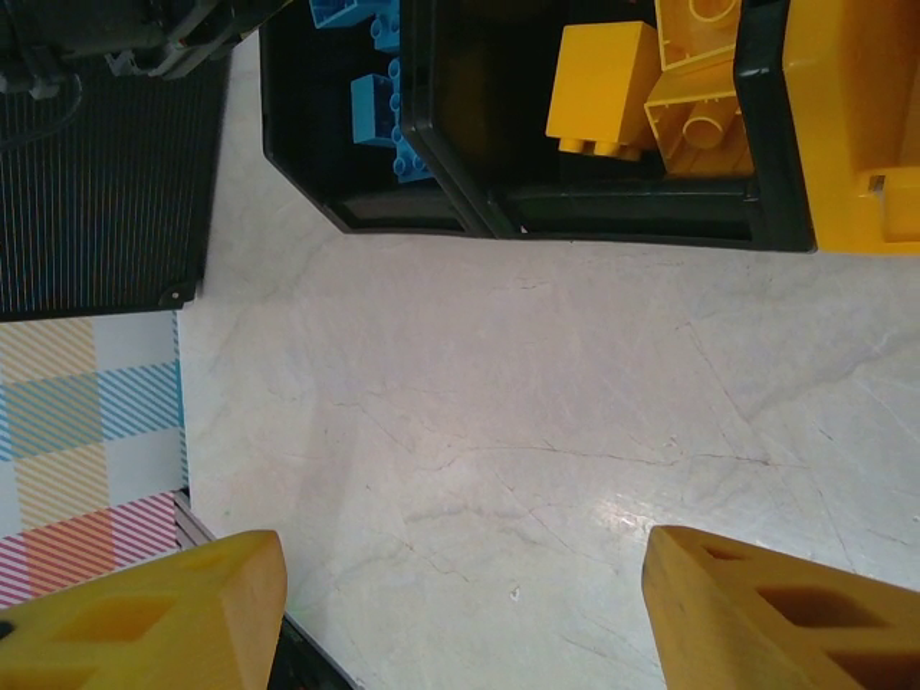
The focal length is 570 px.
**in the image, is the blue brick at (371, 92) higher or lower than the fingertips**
In the image, the blue brick at (371, 92) appears higher than the fingertips.

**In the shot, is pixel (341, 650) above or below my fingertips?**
Pixel (341, 650) appears below the fingertips in the shot.

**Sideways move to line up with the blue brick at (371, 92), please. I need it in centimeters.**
From here, 4.5 centimeters left.

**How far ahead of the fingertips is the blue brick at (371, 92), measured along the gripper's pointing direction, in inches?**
I'd say 9.8 inches.

